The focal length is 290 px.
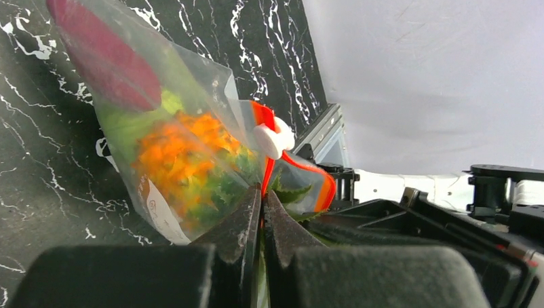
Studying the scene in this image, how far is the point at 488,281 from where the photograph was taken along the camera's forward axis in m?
0.16

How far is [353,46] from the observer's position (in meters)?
0.69

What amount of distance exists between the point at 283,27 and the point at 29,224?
0.53 metres

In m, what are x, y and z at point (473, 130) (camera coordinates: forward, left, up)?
(0.657, -0.450, 0.052)

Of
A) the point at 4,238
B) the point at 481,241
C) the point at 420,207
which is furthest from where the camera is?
the point at 4,238

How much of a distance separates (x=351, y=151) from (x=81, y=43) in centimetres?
76.0

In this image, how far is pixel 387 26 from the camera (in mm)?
628

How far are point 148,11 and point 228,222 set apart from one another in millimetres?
365

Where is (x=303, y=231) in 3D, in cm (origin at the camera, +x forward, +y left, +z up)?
(8.7, -0.9, -2.3)

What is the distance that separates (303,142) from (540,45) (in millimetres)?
461

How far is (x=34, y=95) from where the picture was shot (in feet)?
0.90

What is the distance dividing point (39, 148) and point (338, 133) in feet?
2.27

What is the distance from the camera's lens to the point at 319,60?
0.72 metres

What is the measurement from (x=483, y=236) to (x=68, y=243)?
37.3 cm

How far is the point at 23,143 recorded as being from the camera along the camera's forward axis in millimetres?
270

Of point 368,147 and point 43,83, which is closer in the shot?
point 43,83

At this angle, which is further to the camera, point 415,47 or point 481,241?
point 415,47

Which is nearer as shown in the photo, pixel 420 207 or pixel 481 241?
pixel 481 241

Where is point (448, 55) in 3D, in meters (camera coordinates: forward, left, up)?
(0.601, -0.360, 0.200)

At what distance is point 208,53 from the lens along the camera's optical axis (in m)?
0.45

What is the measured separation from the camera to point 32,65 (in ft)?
0.89

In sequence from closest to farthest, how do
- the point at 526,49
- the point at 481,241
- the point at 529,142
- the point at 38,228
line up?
the point at 481,241
the point at 38,228
the point at 526,49
the point at 529,142

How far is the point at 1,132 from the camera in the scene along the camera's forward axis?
0.26 metres
